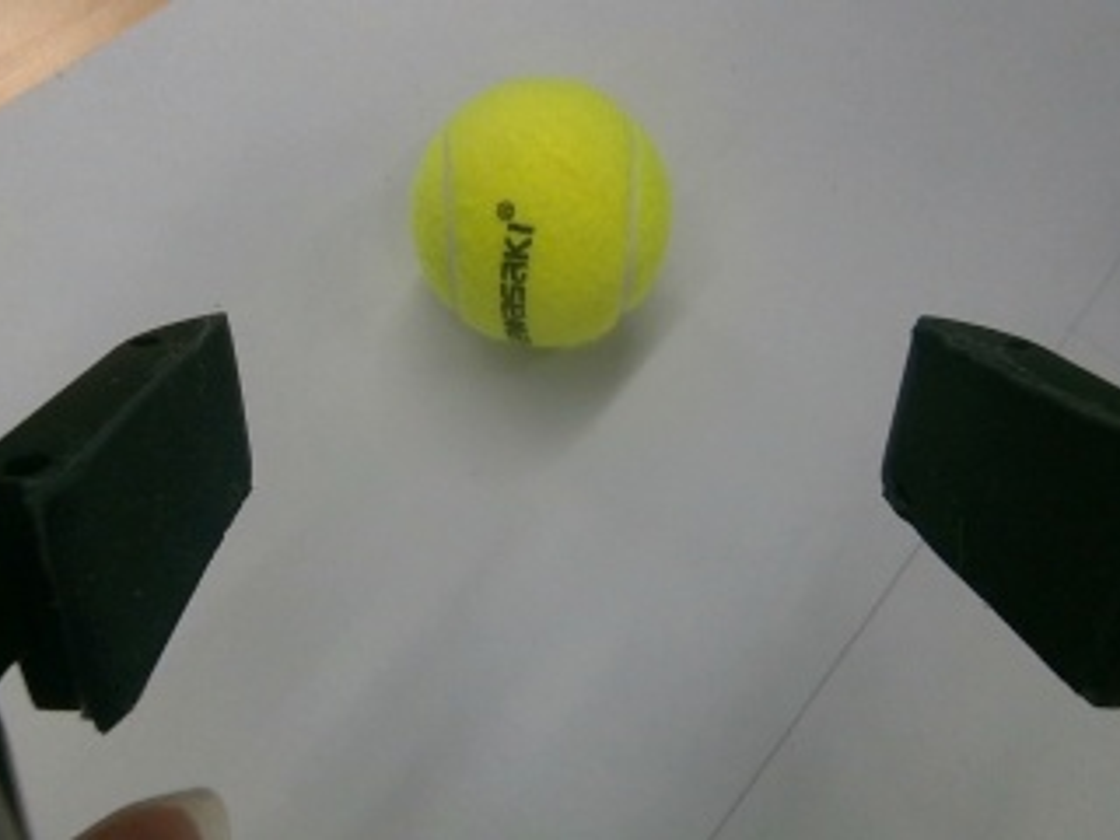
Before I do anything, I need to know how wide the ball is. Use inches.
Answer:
approx. 2.4 inches
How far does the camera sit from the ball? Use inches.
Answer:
approx. 6.5 inches
